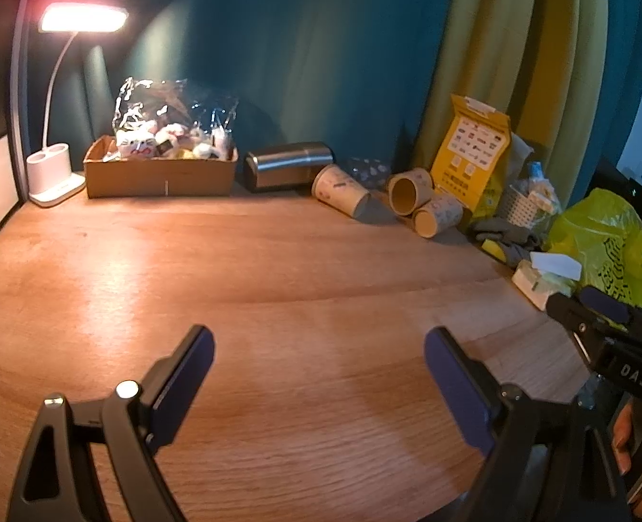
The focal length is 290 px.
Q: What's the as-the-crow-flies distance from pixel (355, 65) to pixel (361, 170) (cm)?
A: 21.9 cm.
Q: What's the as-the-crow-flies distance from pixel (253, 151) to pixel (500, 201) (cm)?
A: 53.5 cm.
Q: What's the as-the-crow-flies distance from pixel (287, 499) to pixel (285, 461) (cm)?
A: 3.1 cm.
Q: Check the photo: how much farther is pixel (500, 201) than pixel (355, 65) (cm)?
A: 8.8 cm.
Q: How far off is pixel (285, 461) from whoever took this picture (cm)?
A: 17.3 cm.
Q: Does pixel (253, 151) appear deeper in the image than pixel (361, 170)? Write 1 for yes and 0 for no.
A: 0
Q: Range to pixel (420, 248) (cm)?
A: 46.3 cm.
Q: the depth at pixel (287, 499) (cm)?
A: 14.9 cm.
